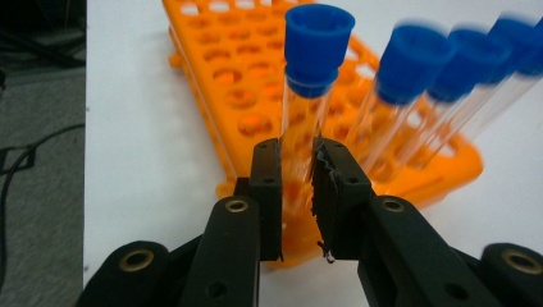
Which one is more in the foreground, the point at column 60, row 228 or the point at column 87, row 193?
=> the point at column 87, row 193
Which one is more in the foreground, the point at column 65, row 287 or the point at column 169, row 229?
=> the point at column 169, row 229
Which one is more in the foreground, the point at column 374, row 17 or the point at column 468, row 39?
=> the point at column 468, row 39
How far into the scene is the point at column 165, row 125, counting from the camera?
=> about 0.208 metres
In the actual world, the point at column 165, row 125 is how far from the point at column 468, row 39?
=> about 0.187 metres
